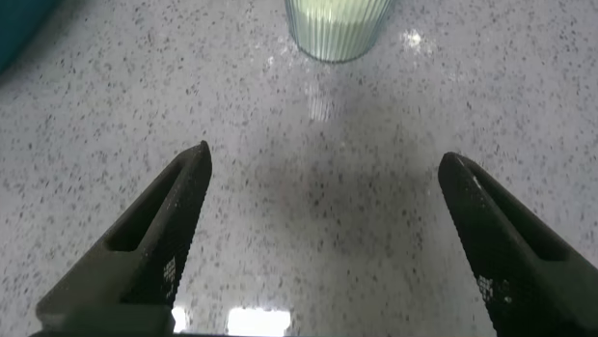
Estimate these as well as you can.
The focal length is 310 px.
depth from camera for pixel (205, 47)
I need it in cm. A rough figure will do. The camera is 24 centimetres from pixel (205, 47).
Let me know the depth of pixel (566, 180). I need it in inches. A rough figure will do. It's roughly 9 inches from the lens.
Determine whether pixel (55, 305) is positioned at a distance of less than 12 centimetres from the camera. Yes
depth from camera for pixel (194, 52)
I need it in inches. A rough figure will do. 10 inches or so.
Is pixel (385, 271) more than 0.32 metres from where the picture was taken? No
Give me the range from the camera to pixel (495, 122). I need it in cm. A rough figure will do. About 23 centimetres.
